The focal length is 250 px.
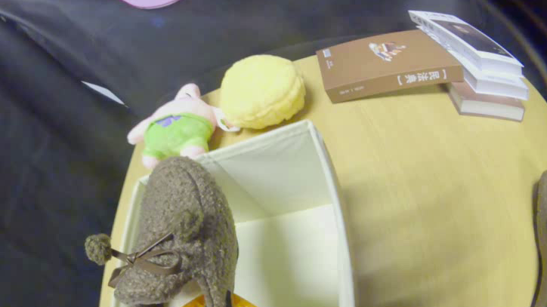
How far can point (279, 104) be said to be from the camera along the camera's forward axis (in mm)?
398

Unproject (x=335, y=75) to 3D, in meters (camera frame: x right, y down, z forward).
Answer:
(0.121, -0.171, 0.435)

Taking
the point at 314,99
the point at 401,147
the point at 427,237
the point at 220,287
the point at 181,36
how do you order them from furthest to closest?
1. the point at 181,36
2. the point at 314,99
3. the point at 401,147
4. the point at 427,237
5. the point at 220,287

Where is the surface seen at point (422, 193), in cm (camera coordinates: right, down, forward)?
(20.1, 4.7, 28.3)

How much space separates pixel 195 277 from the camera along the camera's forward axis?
0.107 m

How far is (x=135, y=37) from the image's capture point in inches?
24.28

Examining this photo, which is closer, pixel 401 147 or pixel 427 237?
pixel 427 237

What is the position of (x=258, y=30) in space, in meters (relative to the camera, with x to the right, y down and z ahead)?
(-0.020, -0.435, 0.671)

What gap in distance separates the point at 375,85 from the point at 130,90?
0.767 m

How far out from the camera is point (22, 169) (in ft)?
1.185

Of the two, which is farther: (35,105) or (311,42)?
(311,42)

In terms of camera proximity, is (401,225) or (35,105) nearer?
(401,225)

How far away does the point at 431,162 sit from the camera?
30.5 cm

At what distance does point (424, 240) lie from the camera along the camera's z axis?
24.5 centimetres

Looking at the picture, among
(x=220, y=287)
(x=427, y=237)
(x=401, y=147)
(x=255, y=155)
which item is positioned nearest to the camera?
(x=220, y=287)

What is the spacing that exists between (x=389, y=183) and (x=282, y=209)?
15.3 centimetres

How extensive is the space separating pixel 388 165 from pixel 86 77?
0.915 meters

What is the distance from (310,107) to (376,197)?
0.230 meters

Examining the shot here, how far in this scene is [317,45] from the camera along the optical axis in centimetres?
71.1

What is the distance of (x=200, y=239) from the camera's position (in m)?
0.119

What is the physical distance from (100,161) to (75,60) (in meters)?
0.437

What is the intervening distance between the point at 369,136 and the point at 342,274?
0.977 ft

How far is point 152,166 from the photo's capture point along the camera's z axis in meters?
0.448
